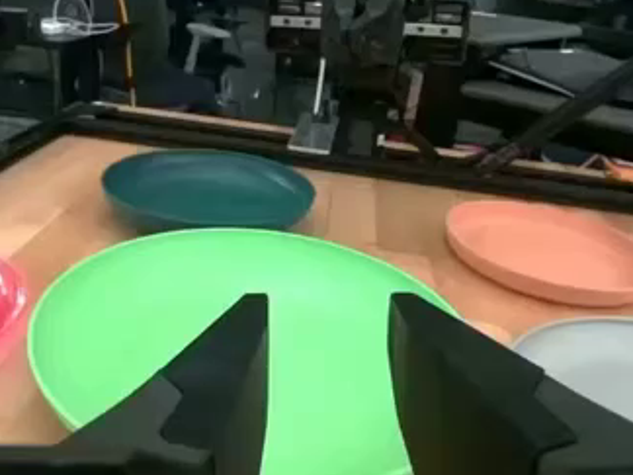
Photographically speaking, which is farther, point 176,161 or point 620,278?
point 176,161

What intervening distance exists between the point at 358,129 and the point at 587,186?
0.954ft

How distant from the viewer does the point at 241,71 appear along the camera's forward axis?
3107 mm

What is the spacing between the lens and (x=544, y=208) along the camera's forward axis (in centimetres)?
71.4

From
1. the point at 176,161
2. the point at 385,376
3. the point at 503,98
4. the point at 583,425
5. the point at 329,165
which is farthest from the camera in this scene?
the point at 503,98

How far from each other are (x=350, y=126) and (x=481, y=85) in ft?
1.23

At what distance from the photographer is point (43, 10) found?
1.97 metres

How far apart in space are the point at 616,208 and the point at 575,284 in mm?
254

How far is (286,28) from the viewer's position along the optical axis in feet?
1.91

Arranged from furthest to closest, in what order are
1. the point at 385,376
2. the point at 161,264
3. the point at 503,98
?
the point at 503,98
the point at 161,264
the point at 385,376

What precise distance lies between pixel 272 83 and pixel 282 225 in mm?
2675

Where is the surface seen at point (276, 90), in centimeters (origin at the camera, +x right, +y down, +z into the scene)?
(-20.5, -73.3, 312.3)

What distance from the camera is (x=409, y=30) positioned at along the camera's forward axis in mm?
561

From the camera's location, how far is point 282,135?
0.80 meters

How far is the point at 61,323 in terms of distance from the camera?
35.3 cm

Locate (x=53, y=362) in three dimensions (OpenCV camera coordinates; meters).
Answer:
(-0.137, 0.065, 0.322)

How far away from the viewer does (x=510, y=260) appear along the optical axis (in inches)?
23.30

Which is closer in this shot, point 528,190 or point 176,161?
point 176,161

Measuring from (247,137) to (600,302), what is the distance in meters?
0.45

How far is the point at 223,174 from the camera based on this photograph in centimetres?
65.9

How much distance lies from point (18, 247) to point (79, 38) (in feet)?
5.26

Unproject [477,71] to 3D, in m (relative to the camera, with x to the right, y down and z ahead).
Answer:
(0.260, -0.272, 1.041)

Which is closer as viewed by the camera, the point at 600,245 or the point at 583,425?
the point at 583,425
